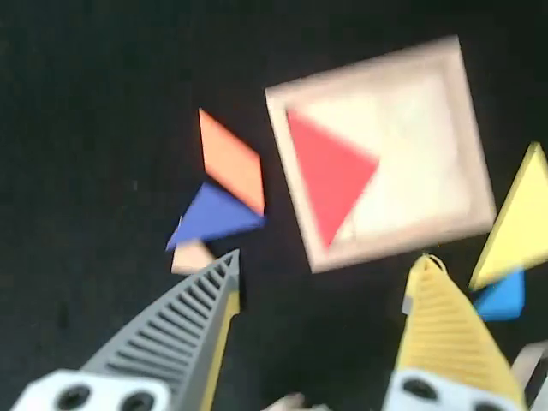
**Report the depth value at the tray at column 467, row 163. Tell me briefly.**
The depth of the tray at column 467, row 163 is 25.4 cm.

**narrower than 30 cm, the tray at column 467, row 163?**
Yes

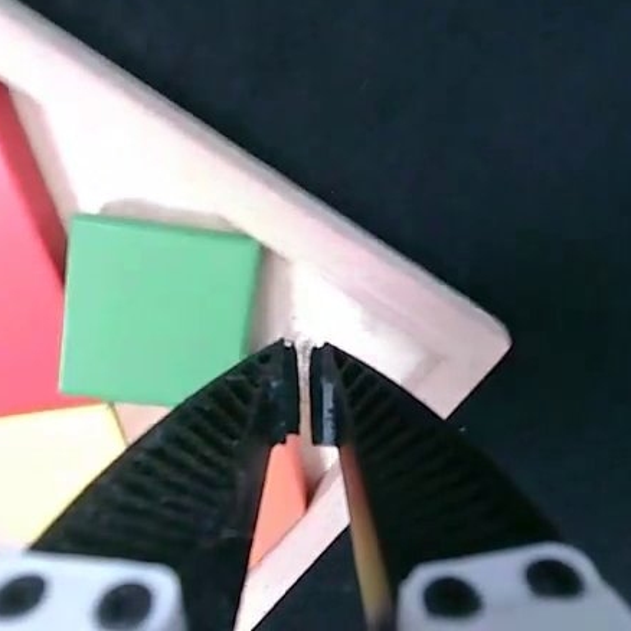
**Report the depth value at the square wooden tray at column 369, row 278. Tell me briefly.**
The depth of the square wooden tray at column 369, row 278 is 13.2 cm.

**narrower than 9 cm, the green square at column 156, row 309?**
Yes

